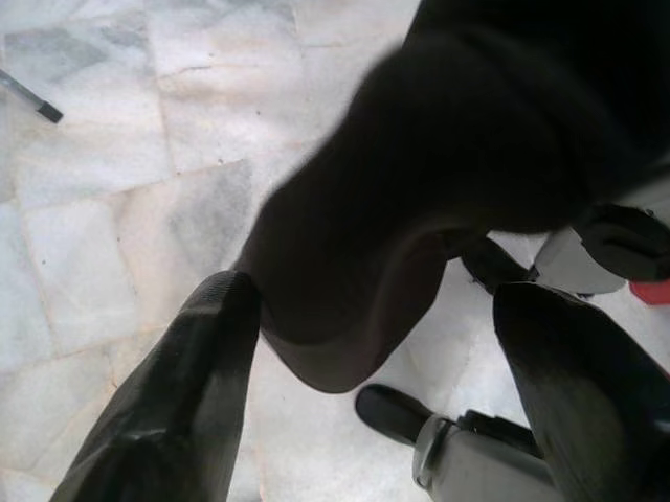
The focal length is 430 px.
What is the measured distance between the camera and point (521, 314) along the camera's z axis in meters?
0.087

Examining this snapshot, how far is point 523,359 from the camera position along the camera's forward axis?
0.088m

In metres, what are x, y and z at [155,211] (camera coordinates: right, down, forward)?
(-0.324, -0.072, 0.743)

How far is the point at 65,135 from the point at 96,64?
0.501ft

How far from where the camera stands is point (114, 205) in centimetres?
74.6

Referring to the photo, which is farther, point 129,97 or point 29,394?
point 129,97

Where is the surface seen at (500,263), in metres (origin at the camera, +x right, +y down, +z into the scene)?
(0.259, 0.017, 0.681)

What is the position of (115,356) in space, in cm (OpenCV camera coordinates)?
(-36.9, 17.0, 69.6)

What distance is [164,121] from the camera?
0.779 metres

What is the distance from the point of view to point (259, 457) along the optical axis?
2.174 ft

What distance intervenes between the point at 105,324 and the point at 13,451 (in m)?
0.231

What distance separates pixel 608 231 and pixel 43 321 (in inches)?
32.01

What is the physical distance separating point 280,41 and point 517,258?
60.1cm

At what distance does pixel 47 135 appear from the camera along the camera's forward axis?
0.771 metres

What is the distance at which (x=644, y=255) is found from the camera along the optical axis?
0.337 meters

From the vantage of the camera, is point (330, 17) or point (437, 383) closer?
point (437, 383)

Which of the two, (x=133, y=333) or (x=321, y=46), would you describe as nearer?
(x=133, y=333)

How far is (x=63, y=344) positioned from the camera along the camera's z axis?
69.9 cm

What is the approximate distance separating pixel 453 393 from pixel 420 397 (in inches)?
2.10

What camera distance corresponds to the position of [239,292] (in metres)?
0.084

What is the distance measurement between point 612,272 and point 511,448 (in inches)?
7.78
